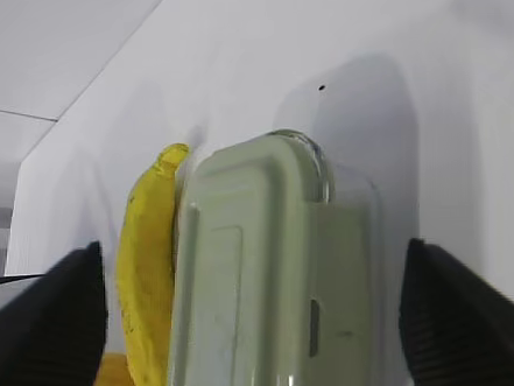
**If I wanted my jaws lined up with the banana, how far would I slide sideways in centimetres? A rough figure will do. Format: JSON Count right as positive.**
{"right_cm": -7}

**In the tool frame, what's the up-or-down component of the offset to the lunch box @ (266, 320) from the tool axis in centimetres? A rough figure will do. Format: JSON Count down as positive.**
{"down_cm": 6}

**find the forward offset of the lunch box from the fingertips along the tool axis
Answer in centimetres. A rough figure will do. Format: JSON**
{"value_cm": 6}

